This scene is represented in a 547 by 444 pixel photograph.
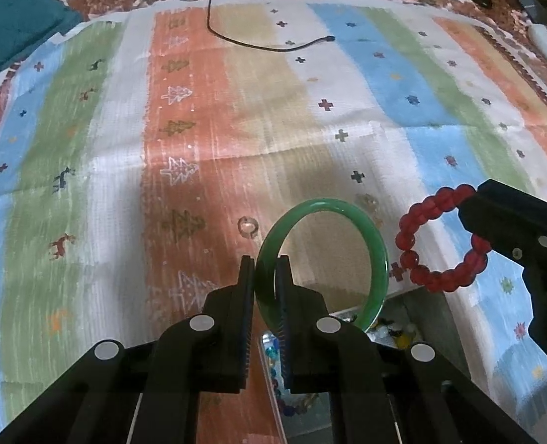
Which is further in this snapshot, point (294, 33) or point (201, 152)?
point (294, 33)

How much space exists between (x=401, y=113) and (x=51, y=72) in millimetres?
576

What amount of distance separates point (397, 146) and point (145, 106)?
32.3 cm

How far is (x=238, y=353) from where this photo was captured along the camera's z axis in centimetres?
7.4

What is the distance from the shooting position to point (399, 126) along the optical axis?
0.357m

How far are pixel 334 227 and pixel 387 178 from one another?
0.296 feet

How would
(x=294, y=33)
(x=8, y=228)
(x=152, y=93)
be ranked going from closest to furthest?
(x=8, y=228) → (x=152, y=93) → (x=294, y=33)

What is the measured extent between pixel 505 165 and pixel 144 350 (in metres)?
0.488

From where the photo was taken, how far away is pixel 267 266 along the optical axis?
122 millimetres

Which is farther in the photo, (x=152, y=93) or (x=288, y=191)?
(x=152, y=93)

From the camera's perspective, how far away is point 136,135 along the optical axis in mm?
327

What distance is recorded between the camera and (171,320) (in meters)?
0.235

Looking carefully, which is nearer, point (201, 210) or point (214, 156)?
point (201, 210)

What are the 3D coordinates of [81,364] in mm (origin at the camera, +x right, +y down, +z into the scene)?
(-47, 37, 59)

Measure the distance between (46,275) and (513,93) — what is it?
0.840 metres

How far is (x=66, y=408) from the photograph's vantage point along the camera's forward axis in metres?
0.047

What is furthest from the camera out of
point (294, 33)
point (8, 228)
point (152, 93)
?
point (294, 33)

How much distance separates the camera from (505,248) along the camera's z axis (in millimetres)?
99

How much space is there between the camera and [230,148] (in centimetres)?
33.1

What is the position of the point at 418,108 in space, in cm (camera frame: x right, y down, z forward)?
(21.2, -15.9, 38.3)

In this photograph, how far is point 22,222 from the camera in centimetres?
26.4

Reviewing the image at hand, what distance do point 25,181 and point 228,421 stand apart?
1.160ft

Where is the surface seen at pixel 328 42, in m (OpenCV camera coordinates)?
(0.097, -0.300, 0.448)
